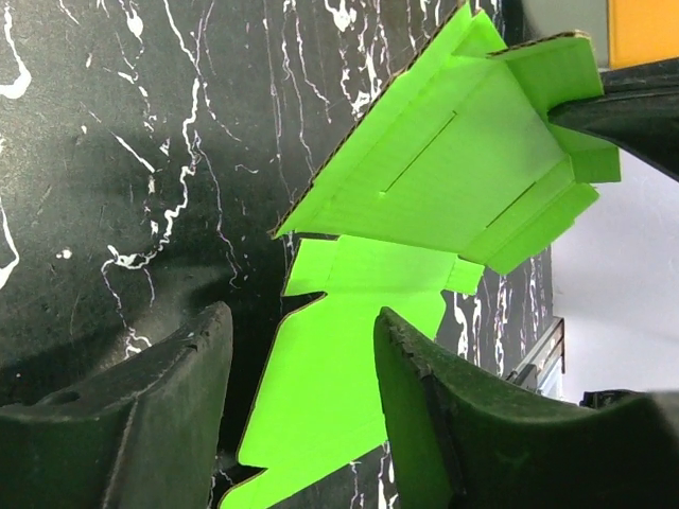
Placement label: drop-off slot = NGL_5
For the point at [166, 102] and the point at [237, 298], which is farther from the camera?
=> point at [237, 298]
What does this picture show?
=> It shows a bright green cardboard box blank being folded on a black marble-look surface, with one part raised and black gripper fingers in the foreground.
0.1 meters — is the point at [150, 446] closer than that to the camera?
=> Yes
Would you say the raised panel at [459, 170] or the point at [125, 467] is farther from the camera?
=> raised panel at [459, 170]
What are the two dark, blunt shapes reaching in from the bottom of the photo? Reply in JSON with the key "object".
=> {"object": "gripper fingers"}
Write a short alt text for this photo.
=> A partly folded bright green cardboard piece lies on a black, white-veined surface near dark gripper fingers.
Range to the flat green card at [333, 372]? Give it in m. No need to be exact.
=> 0.20
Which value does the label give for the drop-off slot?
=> The label gives NGL_5 for the drop-off slot.
